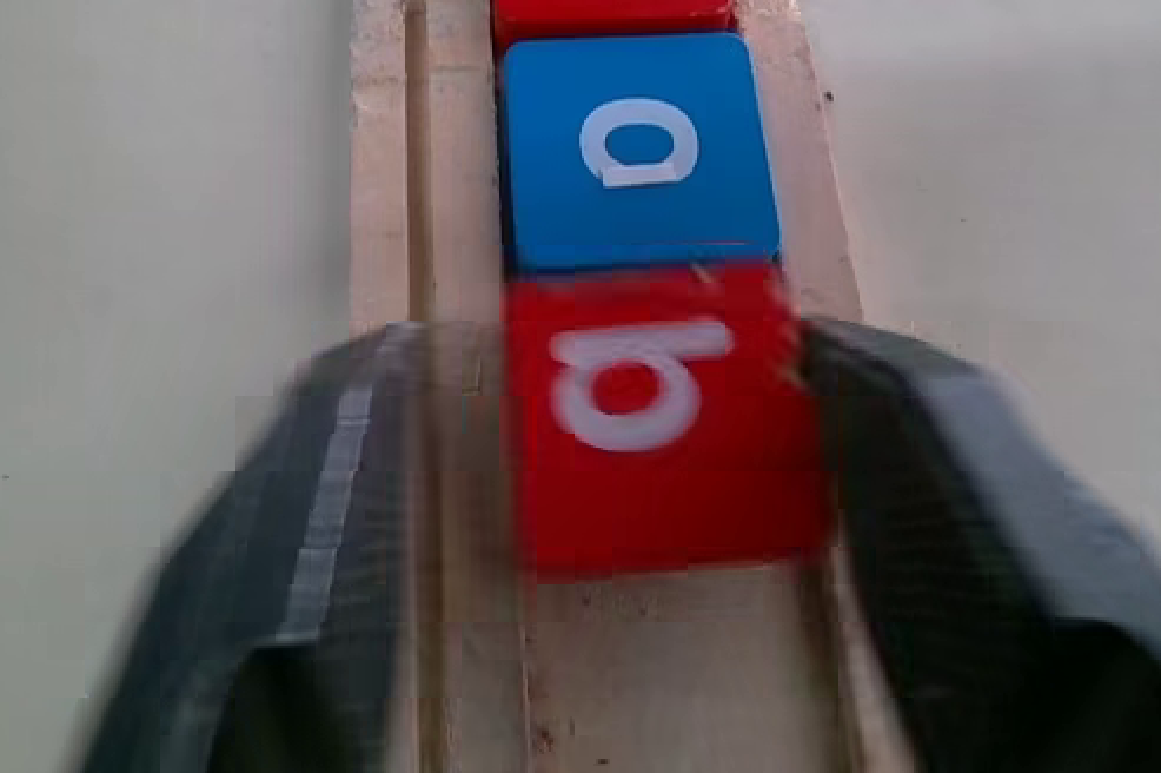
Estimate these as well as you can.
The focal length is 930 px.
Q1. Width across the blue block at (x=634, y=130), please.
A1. 3.1 cm

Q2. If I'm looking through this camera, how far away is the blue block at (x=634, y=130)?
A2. 11.0 cm

